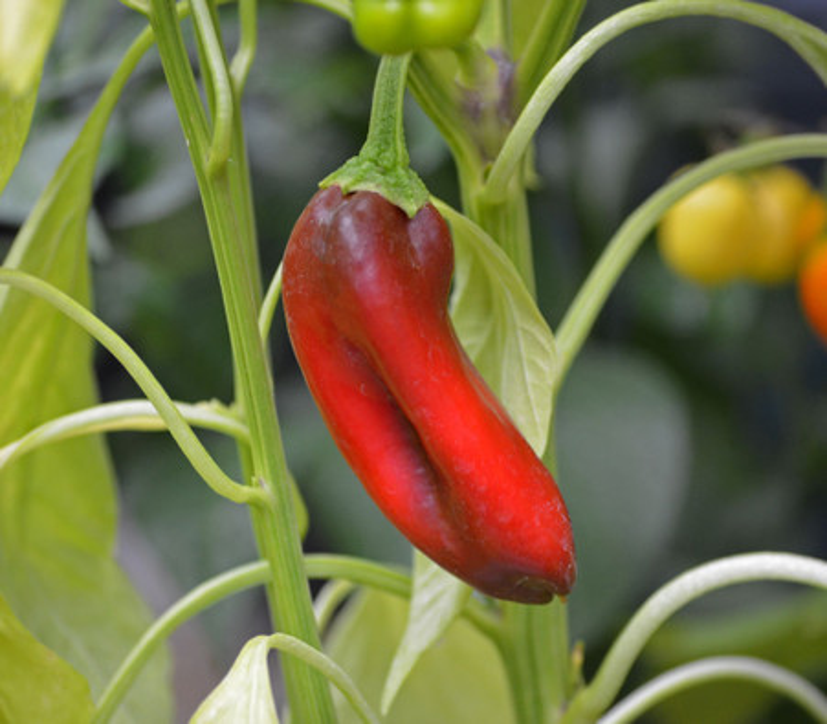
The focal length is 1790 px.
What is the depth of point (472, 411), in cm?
43.6
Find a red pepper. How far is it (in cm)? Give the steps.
Location: (417, 398)
Opposite edges: (314, 197), (527, 600)
Span in the image = sqrt((527 - 314)^2 + (600 - 197)^2) = 456 px
Real span ≈ 11.0 cm
Distance = focal length * real span / span in the image = 1790 * 11.0 / 456 = 43.2 cm
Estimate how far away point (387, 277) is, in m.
0.43
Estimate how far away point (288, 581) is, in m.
0.47
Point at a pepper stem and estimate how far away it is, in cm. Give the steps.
Location: (385, 145)
Opposite edges: (382, 195), (391, 55)
Span in the image = sqrt((391 - 382)^2 + (195 - 55)^2) = 140 px
Real span ≈ 3.4 cm
Distance = focal length * real span / span in the image = 1790 * 3.4 / 140 = 43.5 cm
